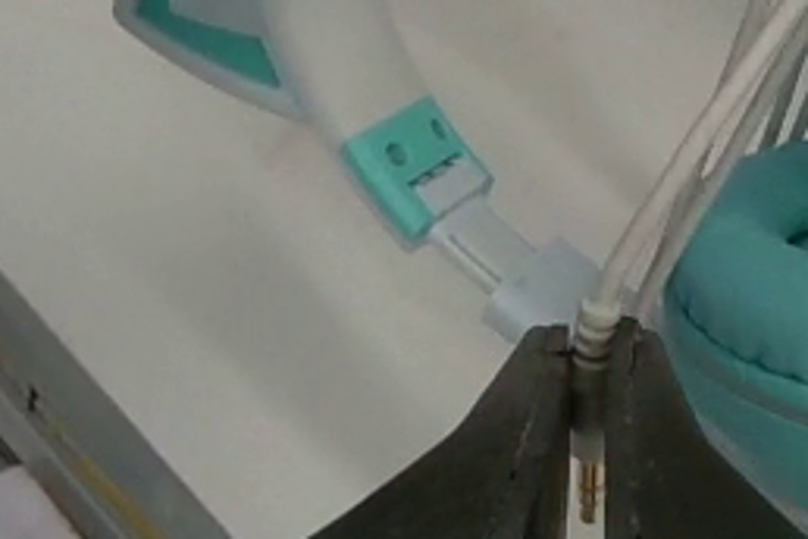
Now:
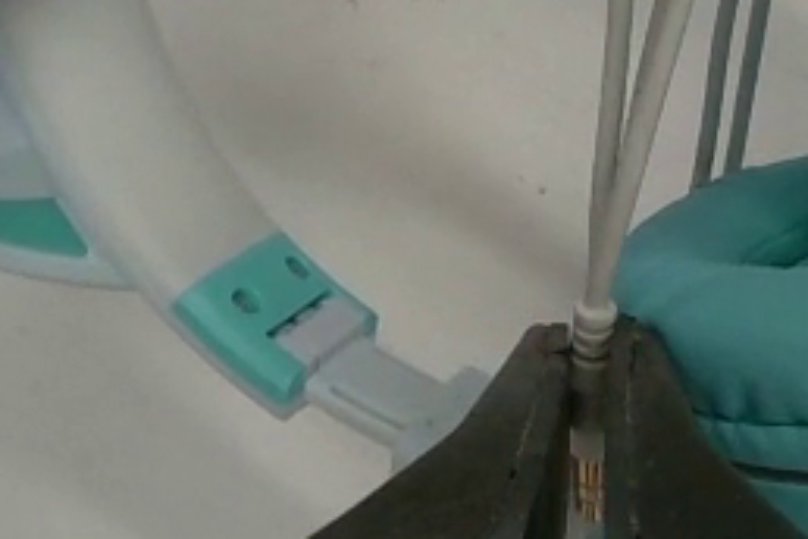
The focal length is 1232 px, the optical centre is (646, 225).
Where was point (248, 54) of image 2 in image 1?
[454, 11]
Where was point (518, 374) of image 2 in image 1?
on the gripper
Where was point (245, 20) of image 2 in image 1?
out of view
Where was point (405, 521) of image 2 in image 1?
on the gripper
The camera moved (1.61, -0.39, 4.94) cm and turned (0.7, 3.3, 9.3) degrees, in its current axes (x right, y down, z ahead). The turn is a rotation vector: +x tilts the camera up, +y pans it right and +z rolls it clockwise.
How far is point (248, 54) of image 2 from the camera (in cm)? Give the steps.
Match in image 1: (454, 11)
Lens distortion: small
With the camera's turn undone = (454, 11) rotated by (-0.7, -3.3, -9.3) degrees = (350, 64)
Disparity in x = 350 - 248 = 102 px
Pixels from centre = 350 - 646 = -296 px
Depth = (focal length * move right - pixels from centre * move ahead) / disparity = (1232 * 1.61 - (-296) * 4.94) / 102 = (1983.52 - (-1462.24)) / 102 = 3445.76 / 102 = 33.8 cm
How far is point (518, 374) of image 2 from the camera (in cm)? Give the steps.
Match in image 1: it moves with the camera, so can't triangulate
Depth by eye ~ 12.5 cm
